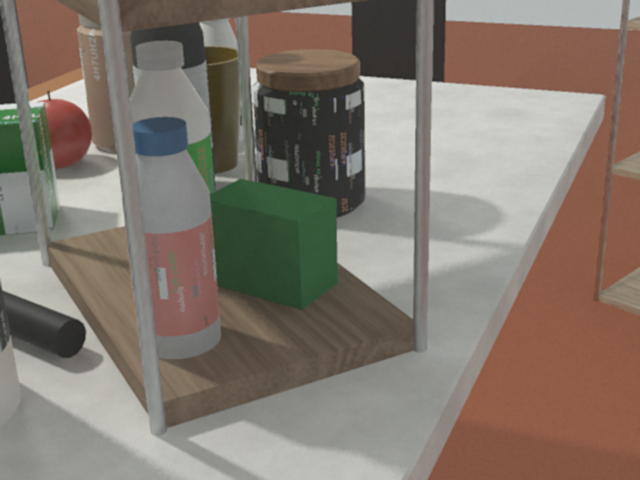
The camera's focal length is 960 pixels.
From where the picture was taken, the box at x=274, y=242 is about 594 millimeters away.
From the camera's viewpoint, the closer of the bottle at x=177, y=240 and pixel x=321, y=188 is the bottle at x=177, y=240.
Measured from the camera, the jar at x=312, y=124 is 737 millimeters away.
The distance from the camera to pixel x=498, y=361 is 2002 millimeters.
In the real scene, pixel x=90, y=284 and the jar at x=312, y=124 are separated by 211 millimeters, point to point.
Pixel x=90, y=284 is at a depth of 645 millimeters.
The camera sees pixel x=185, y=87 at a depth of 629 millimeters.
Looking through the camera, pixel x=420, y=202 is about 545 millimeters away.
